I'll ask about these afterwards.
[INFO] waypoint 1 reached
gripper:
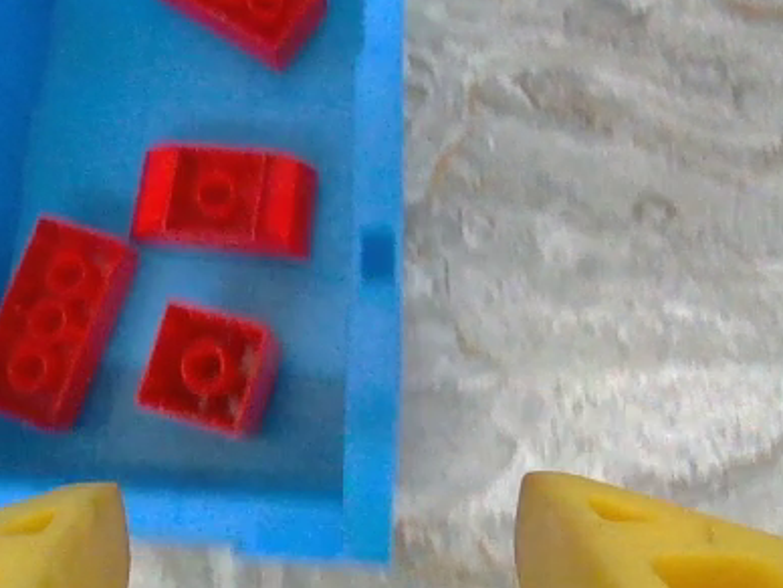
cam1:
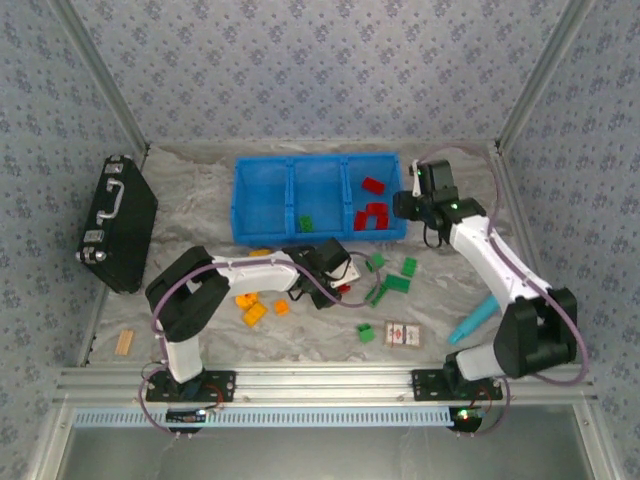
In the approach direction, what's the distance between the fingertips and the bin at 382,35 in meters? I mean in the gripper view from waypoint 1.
0.110 m.
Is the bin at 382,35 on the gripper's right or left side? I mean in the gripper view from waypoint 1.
Right.
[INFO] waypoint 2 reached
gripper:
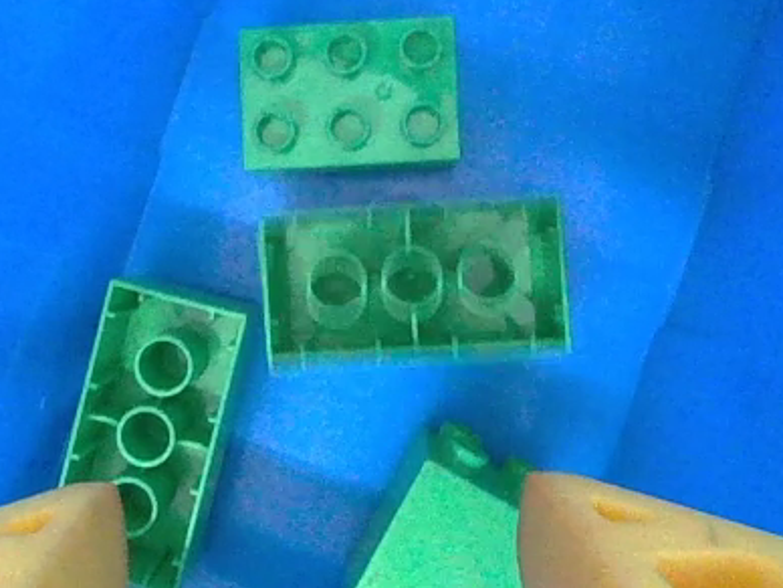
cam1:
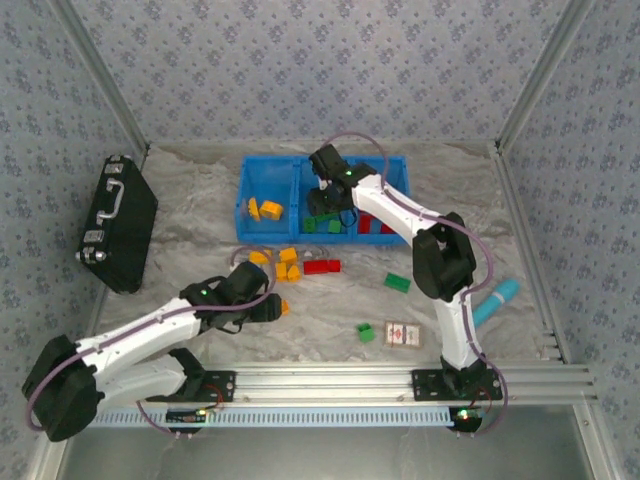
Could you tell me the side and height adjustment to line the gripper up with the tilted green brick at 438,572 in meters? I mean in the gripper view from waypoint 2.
0.024 m right; 0.058 m down.
